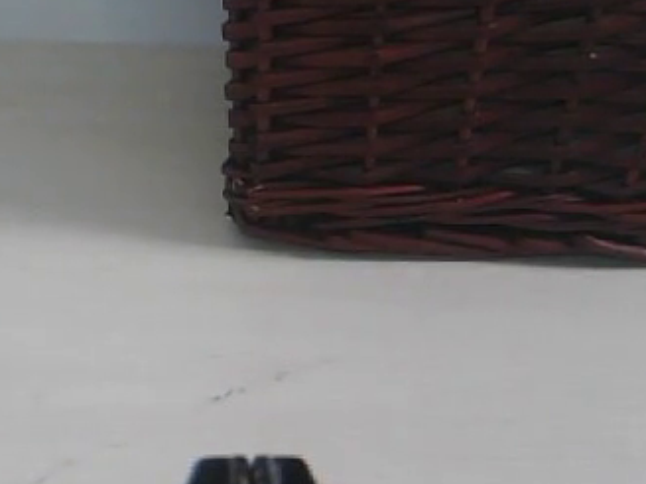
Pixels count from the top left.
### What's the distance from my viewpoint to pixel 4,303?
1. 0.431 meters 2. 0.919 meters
1

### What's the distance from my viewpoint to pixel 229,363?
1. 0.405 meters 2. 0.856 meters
1

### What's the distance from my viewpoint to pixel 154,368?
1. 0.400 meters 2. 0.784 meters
1

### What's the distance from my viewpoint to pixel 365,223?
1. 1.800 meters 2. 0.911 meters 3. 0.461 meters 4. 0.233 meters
3

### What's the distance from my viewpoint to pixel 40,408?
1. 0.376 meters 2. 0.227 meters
1

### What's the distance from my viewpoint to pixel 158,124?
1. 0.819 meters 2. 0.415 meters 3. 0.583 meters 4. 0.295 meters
3

